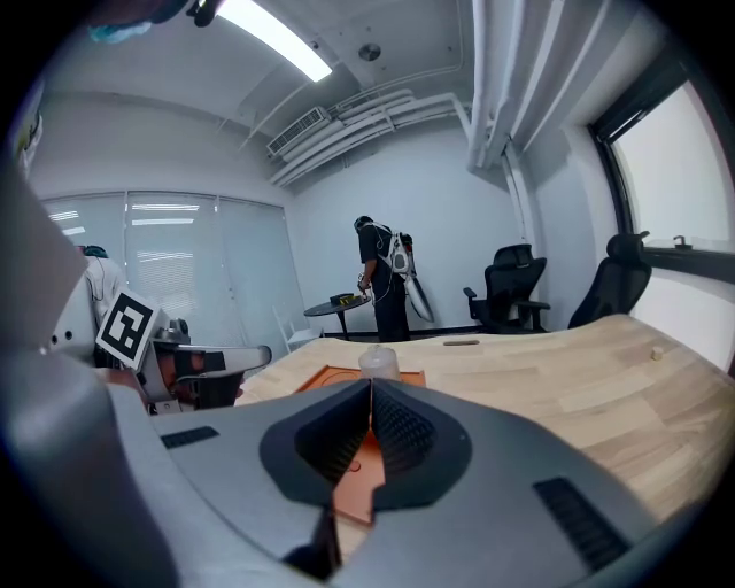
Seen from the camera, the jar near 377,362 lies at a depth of 27 cm.
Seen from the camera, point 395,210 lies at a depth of 205 cm.
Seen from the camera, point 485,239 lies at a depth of 172 cm.
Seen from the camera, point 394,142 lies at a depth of 187 cm.
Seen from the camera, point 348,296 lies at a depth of 195 cm.
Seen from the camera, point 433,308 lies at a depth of 211 cm.
